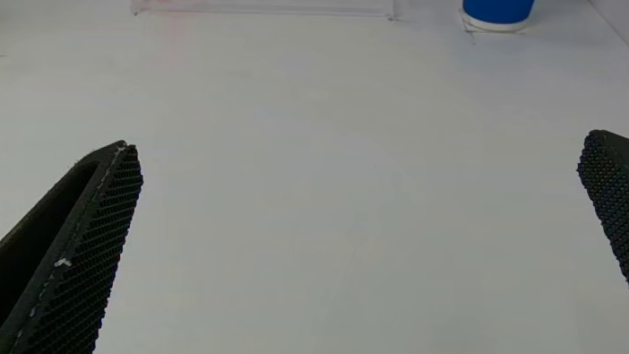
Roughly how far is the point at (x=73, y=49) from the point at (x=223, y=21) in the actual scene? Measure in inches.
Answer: Roughly 4.9 in
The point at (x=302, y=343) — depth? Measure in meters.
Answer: Roughly 0.250 m
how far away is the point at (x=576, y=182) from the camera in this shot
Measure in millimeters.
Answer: Roughly 341 mm
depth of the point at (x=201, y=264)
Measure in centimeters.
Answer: Roughly 28.5 cm
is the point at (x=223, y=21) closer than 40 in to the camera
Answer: Yes
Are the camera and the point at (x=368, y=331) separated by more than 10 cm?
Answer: Yes
